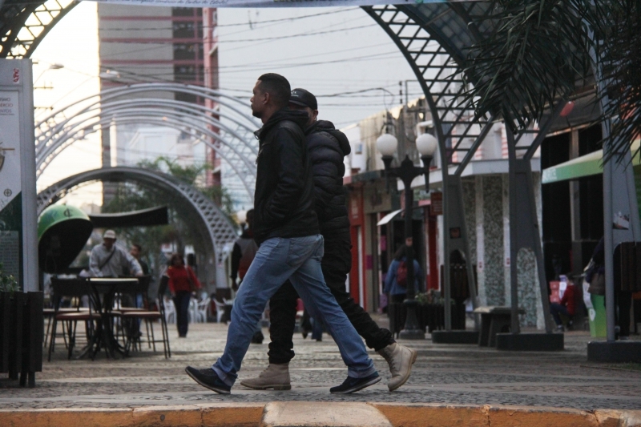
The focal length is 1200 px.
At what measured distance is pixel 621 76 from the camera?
9.73 metres

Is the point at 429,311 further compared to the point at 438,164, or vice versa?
the point at 438,164

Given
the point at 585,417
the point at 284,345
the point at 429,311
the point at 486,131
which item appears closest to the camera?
the point at 585,417

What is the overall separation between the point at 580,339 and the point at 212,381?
12182 mm

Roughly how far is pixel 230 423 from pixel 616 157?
6.83m

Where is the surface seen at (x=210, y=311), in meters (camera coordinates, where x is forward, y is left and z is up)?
(44.31, 4.08, -3.62)

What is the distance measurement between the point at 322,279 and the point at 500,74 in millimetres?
2474

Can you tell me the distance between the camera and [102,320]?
49.3ft

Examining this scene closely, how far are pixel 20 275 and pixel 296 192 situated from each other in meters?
3.52

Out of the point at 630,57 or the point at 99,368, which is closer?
the point at 630,57

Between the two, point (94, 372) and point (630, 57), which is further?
point (94, 372)

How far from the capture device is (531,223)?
14695 mm

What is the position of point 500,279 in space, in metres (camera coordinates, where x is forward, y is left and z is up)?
(31.12, -4.68, -1.73)

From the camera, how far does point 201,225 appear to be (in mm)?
56625

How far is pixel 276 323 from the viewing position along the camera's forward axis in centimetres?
791

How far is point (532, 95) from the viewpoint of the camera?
29.5 feet

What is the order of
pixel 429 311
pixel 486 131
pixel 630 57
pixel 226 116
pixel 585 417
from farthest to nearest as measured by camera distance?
pixel 226 116, pixel 429 311, pixel 486 131, pixel 630 57, pixel 585 417

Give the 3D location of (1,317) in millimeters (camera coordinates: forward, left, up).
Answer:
(8695, 2319, -756)

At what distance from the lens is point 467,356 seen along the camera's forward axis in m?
13.2

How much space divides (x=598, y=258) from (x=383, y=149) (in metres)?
7.62

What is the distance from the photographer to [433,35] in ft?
49.4

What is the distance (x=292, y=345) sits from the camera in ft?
26.5

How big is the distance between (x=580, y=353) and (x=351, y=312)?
262 inches
